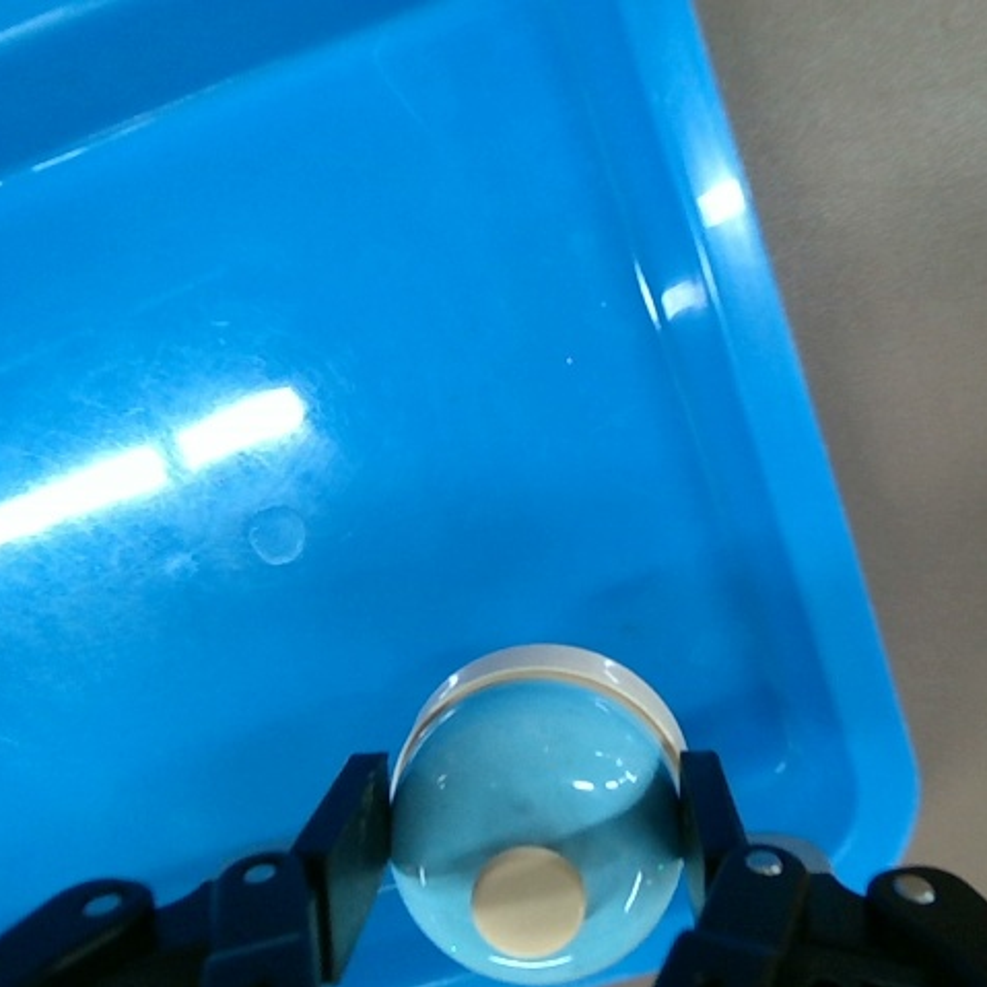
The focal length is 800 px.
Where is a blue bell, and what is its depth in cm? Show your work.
Pixel: (538, 810)
Edges: (393, 833), (675, 797)
Apparent size = √((675 − 393)² + (833 − 797)²) = 284 px
Physical size ≈ 5.2 cm
Depth = focal length × physical size / apparent size = 800 × 5.2 / 284 = 14.6 cm
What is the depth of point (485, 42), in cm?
19.0
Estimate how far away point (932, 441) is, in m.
0.206
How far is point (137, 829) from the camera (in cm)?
23.2
